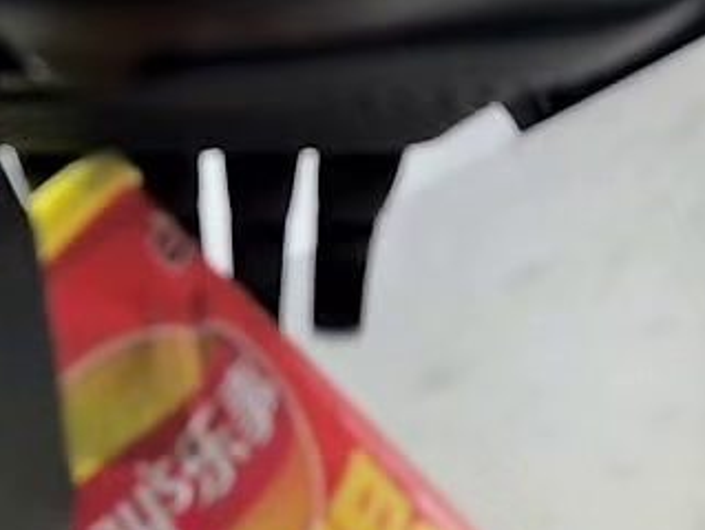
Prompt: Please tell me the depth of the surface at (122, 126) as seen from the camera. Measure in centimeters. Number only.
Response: 7.0

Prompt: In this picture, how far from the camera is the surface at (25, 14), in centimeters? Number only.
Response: 4.7

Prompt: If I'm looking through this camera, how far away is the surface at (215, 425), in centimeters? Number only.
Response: 10.3

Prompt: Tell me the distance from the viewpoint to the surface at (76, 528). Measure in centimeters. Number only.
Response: 9.7

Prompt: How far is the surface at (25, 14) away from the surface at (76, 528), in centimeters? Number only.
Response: 8.1

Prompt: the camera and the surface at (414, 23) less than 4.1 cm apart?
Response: Nope

